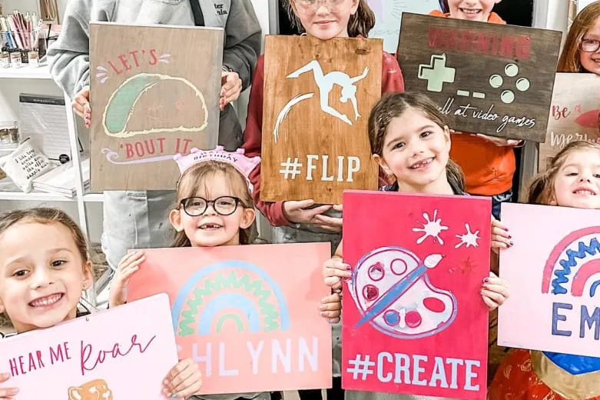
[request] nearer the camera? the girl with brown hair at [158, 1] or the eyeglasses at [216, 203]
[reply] the eyeglasses
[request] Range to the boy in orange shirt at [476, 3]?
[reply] approx. 5.6 ft
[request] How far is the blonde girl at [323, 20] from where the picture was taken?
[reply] approx. 5.2 ft
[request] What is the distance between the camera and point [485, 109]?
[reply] approx. 5.4 ft
